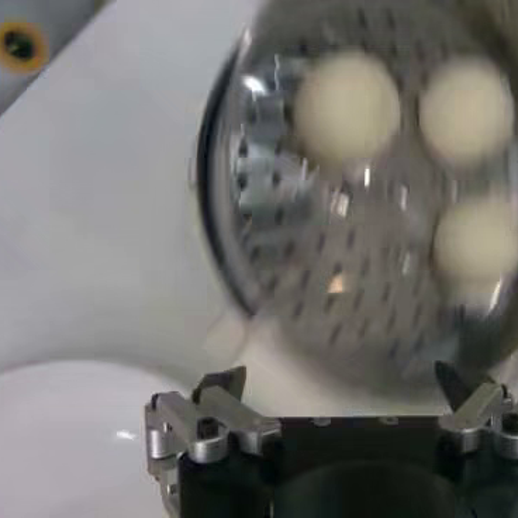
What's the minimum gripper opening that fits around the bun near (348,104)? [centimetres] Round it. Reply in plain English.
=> A gripper closing on the bun near (348,104) needs an opening of about 7 centimetres.
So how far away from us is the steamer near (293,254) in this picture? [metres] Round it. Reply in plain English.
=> Measured from the camera, the steamer near (293,254) is 0.33 metres away.
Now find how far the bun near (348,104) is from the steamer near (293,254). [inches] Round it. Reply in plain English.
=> From the steamer near (293,254) to the bun near (348,104) it is 4 inches.
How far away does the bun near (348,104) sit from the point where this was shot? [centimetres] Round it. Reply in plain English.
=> The bun near (348,104) is at a depth of 31 centimetres.
